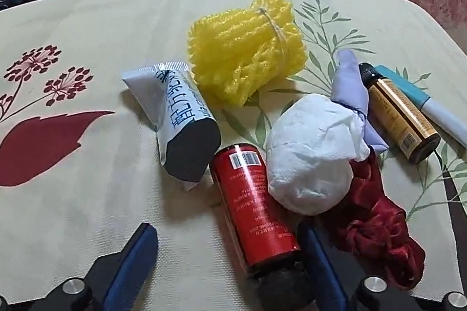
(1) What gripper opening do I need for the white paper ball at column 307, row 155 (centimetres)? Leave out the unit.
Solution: 3.6
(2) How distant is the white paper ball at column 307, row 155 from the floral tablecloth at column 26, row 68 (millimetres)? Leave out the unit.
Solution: 236
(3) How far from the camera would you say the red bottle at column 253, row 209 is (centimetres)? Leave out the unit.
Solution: 10.9
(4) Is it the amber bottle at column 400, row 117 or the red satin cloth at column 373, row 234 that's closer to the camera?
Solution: red satin cloth
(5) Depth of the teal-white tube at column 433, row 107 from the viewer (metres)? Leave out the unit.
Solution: 0.166
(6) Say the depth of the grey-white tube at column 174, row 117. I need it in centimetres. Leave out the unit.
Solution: 12.7
